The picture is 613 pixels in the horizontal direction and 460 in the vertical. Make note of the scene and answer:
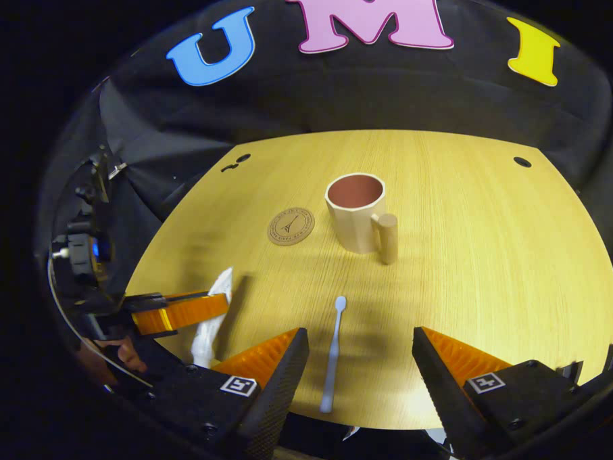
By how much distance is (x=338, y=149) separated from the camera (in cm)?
54.8

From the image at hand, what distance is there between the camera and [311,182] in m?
0.470

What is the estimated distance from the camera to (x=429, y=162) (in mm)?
418

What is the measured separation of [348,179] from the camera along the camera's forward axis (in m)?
0.296

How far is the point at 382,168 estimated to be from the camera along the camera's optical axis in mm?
440

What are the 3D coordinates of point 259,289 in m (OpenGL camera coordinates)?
(-0.075, -0.100, -0.319)

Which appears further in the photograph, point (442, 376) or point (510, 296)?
point (510, 296)

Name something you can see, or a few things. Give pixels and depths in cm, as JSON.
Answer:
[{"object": "coaster", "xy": [292, 227], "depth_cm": 38.9}, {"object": "worktop", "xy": [498, 259], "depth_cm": 22.5}, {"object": "toothbrush", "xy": [333, 354], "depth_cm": 22.2}, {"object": "toothpaste", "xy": [212, 325], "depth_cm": 22.0}, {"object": "cup", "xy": [359, 212], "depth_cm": 24.4}]

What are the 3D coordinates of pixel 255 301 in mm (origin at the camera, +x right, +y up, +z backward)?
(-80, -117, -307)

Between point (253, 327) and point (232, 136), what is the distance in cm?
75.7

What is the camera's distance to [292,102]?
1.791 feet

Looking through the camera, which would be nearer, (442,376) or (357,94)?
(442,376)

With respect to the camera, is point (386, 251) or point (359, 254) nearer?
point (386, 251)

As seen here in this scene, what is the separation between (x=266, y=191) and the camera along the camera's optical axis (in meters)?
0.499

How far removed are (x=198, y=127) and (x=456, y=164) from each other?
88.3 cm

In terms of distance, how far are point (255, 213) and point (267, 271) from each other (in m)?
0.164

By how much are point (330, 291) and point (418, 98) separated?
1.826 feet

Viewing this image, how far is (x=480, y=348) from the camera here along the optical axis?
16.1cm
